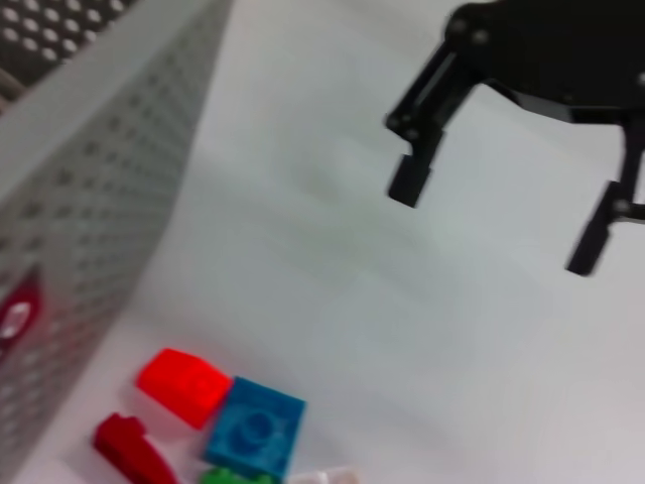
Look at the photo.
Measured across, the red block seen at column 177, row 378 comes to 2.2 cm.
